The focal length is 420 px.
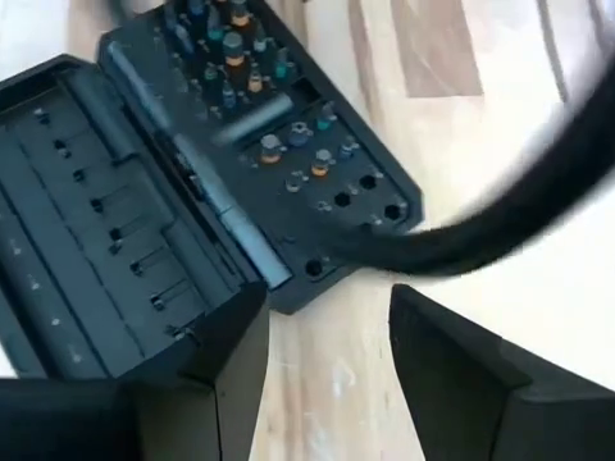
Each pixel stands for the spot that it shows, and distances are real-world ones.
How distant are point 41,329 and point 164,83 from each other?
12.0 centimetres

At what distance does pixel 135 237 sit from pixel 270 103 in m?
0.086

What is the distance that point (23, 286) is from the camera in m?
0.165

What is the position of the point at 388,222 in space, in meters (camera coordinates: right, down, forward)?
(0.035, -0.004, 0.182)

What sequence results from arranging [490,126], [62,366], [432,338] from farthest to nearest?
[490,126]
[62,366]
[432,338]

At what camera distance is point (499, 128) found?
22.7 centimetres

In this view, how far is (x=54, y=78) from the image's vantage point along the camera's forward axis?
0.194 metres

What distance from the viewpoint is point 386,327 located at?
19.0cm

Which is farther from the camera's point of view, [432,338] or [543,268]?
[543,268]

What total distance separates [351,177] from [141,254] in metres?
0.098

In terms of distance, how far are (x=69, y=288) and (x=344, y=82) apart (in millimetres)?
167

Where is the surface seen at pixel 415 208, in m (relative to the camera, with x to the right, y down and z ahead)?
(0.047, -0.010, 0.184)

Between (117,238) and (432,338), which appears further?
(117,238)

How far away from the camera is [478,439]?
0.065 metres

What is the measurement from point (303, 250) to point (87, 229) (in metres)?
0.095

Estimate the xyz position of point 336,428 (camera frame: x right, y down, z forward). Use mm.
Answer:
(12, 84, 176)

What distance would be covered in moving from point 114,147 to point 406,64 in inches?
6.25

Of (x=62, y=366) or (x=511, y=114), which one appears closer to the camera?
(x=62, y=366)

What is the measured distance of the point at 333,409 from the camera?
0.583 ft

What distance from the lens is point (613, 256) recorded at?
214 millimetres

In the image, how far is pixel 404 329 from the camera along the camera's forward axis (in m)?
0.093

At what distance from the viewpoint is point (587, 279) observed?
8.21 inches

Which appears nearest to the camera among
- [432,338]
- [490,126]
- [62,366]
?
[432,338]
